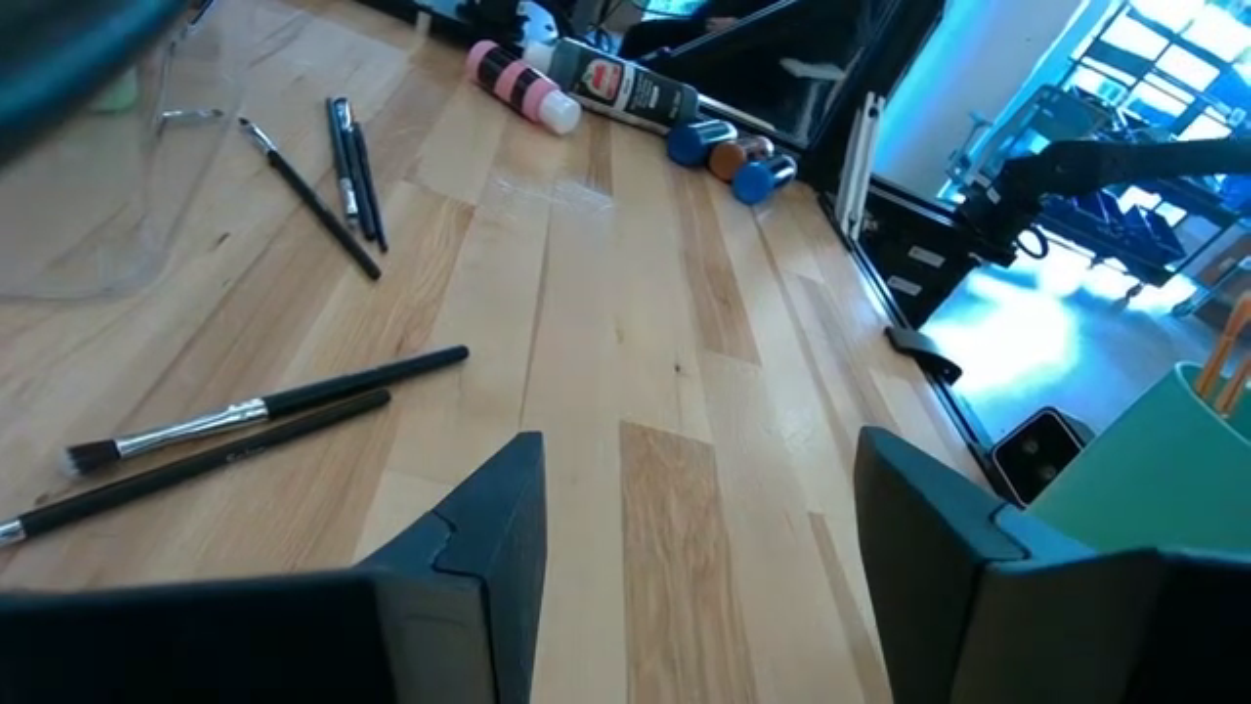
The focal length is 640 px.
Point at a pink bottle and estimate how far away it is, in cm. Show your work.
Position in the image: (497, 69)
Opposite edges: (469, 52), (575, 123)
Apparent size = √((575 - 469)² + (123 - 52)²) = 128 px
True size ≈ 10.6 cm
Distance from the camera = focal length × true size / apparent size = 640 × 10.6 / 128 = 53.0 cm
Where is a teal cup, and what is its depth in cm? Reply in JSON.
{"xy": [1154, 489], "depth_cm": 19.6}
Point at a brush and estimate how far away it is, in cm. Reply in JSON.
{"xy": [92, 456], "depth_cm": 17.2}
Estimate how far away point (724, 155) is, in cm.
57.0
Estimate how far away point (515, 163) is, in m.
0.436
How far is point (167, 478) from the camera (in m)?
0.180
